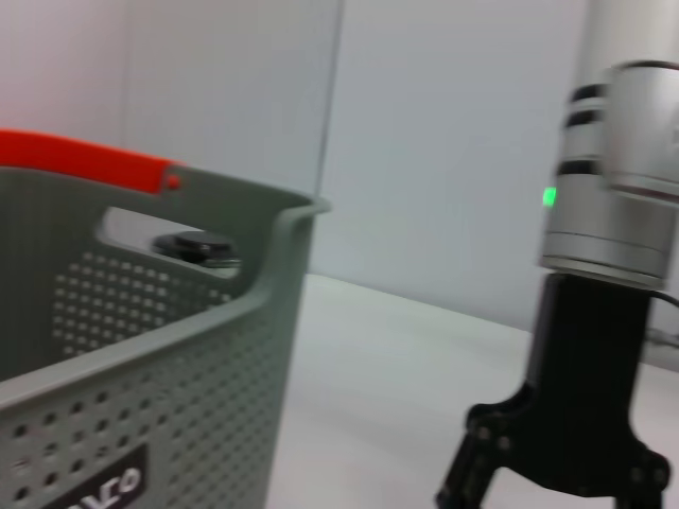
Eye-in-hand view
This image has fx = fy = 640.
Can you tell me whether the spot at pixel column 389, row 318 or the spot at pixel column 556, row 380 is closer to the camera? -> spot at pixel column 556, row 380
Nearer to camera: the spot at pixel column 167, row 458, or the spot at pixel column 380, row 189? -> spot at pixel column 167, row 458
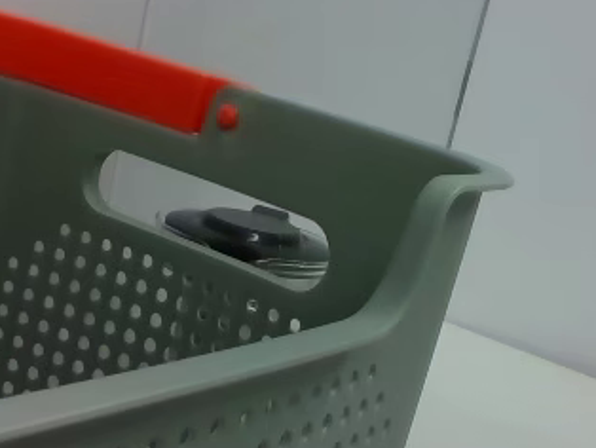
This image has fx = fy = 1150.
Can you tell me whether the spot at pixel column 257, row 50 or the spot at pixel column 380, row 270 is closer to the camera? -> spot at pixel column 380, row 270
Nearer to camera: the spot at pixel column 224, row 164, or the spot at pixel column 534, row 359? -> spot at pixel column 224, row 164
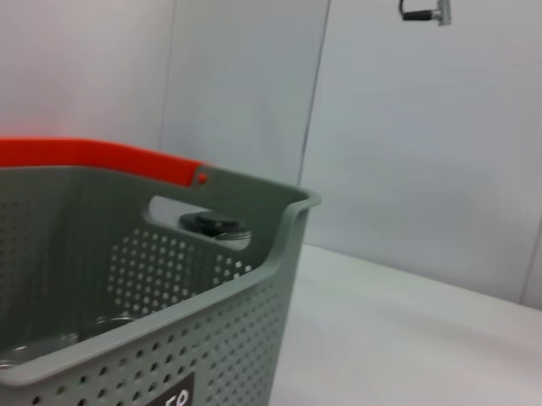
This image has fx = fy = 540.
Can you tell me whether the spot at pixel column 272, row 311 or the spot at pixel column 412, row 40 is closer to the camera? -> spot at pixel column 272, row 311
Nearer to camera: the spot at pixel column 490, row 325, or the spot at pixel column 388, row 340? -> spot at pixel column 388, row 340
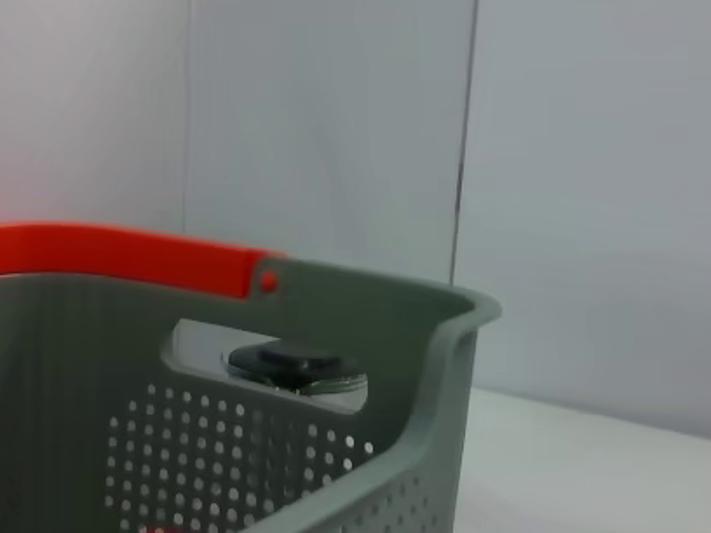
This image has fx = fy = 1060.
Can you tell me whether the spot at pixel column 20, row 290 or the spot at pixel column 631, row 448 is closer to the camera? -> spot at pixel column 20, row 290
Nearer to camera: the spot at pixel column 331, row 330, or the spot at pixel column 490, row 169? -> spot at pixel column 331, row 330
